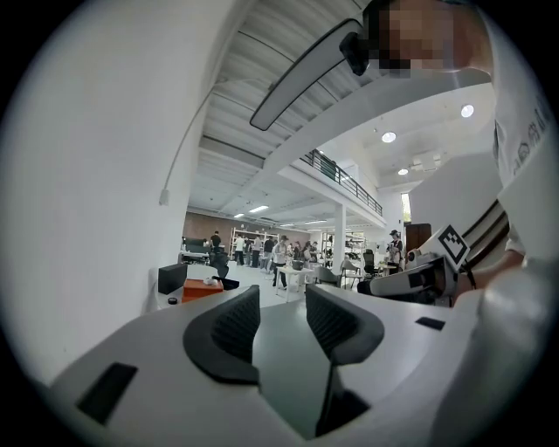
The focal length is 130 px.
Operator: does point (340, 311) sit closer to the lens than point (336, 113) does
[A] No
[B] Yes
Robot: [B]
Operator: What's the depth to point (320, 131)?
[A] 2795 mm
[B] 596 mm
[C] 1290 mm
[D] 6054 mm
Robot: [C]
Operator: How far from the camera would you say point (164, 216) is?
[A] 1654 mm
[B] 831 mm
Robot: [B]
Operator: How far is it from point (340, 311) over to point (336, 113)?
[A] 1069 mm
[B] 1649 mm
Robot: [B]
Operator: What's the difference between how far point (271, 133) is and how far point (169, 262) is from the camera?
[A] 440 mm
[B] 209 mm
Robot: [A]
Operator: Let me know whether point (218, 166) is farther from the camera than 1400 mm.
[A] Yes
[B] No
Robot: [A]
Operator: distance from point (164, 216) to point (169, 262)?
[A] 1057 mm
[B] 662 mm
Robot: [B]
